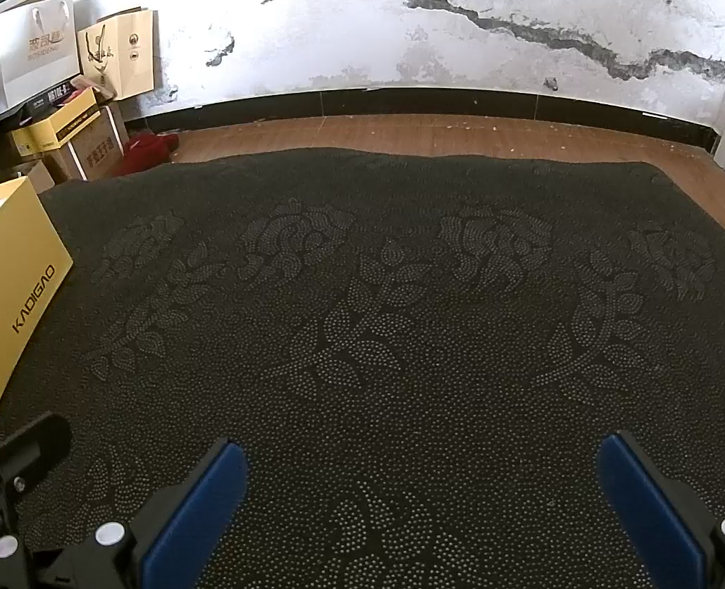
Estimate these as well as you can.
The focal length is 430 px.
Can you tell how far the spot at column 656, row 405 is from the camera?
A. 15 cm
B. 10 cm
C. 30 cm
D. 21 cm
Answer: D
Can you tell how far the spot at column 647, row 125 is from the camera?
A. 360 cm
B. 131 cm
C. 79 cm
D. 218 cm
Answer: B
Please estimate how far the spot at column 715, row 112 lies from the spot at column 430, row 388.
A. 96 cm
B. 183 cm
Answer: B
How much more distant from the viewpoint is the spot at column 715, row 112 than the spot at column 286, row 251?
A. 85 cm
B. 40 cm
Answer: A
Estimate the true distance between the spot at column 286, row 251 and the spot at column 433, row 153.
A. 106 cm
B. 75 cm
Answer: A
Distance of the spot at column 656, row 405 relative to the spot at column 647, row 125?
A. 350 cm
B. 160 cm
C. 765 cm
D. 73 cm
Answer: B
